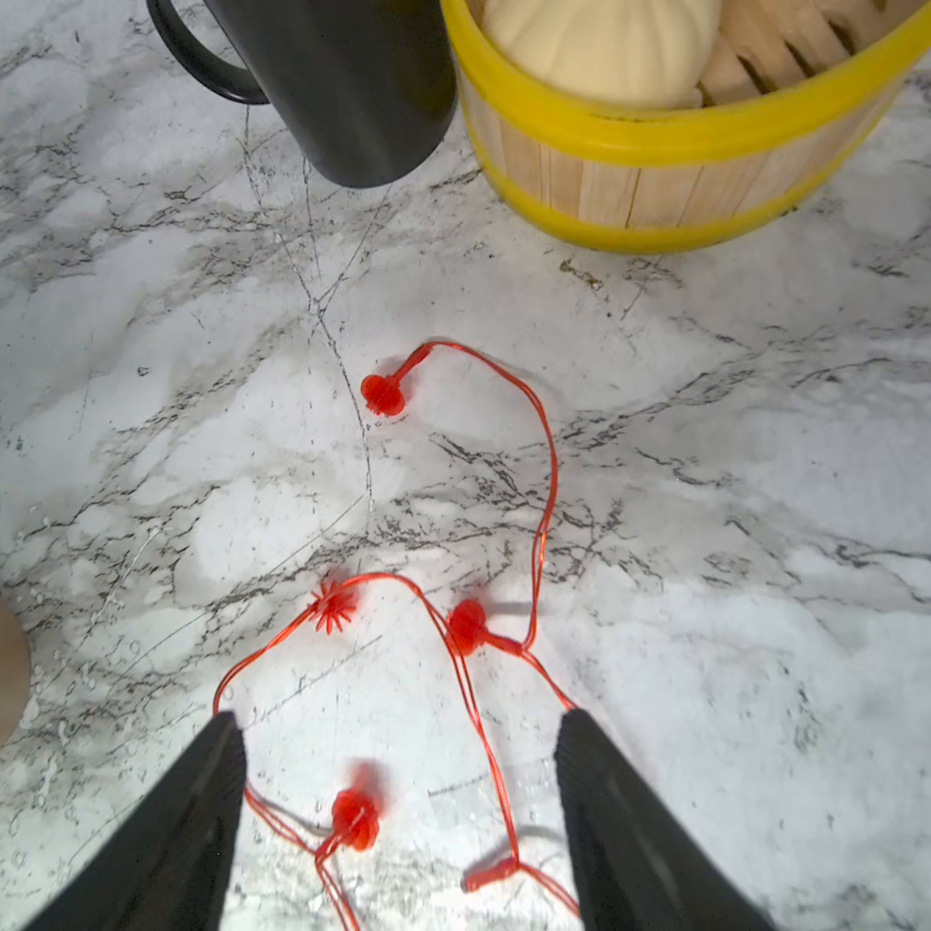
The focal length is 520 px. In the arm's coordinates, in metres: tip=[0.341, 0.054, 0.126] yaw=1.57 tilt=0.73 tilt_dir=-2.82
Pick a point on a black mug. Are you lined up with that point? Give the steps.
Black mug: pixel (349, 63)
Where the gripper would land if lowered straight down: (483, 658)
Offset right in the image ≈ -0.032 m
Offset up in the image ≈ 0.196 m
Image right, in the arm's axes = (cos(yaw), sin(yaw)) = (cos(1.57), sin(1.57)) = (0.001, 1.000)
Image up, in the arm's axes = (-sin(yaw), cos(yaw)) = (-1.000, 0.001)
Move = offset right · image right + offset up · image up = -0.032 · (0.001, 1.000) + 0.196 · (-1.000, 0.001) = (-0.196, -0.032) m
New position = tip + move = (0.341, 0.054) + (-0.196, -0.032) = (0.145, 0.022) m
Distance to move = √((-0.196)² + (-0.032)²) = 0.199 m
Lined up (within 0.02 m)? 0.199 ≥ 0.02, so no
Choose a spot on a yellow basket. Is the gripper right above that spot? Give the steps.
Yellow basket: pixel (617, 179)
Where the gripper would land if lowered straight down: (483, 658)
Offset right in the image ≈ 0.056 m
Offset up in the image ≈ 0.148 m
Image right, in the arm's axes = (cos(yaw), sin(yaw)) = (cos(1.57), sin(1.57)) = (0.001, 1.000)
Image up, in the arm's axes = (-sin(yaw), cos(yaw)) = (-1.000, 0.001)
Move = offset right · image right + offset up · image up = 0.056 · (0.001, 1.000) + 0.148 · (-1.000, 0.001) = (-0.148, 0.056) m
New position = tip + move = (0.341, 0.054) + (-0.148, 0.056) = (0.193, 0.110) m
Distance to move = √((-0.148)² + 0.056²) = 0.158 m
Lined up (within 0.02 m)? 0.158 ≥ 0.02, so no
